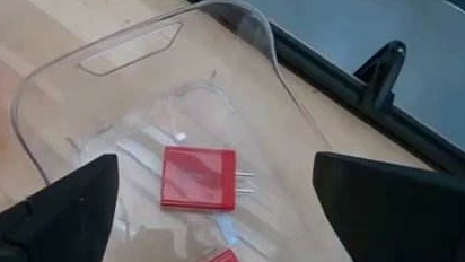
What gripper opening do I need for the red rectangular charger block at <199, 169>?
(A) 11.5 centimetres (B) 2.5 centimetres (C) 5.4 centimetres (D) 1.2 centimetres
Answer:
C
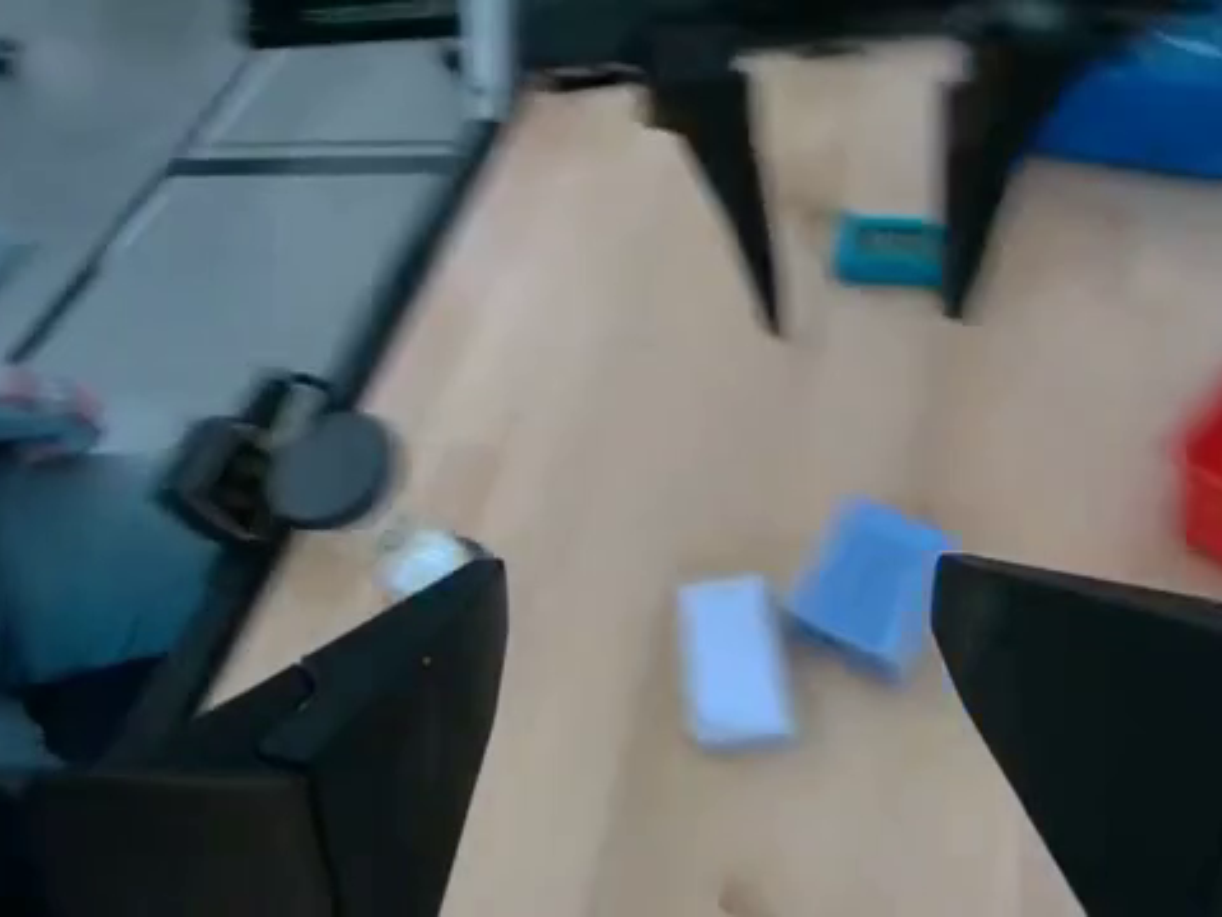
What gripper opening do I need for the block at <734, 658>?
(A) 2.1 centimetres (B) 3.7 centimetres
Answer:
B
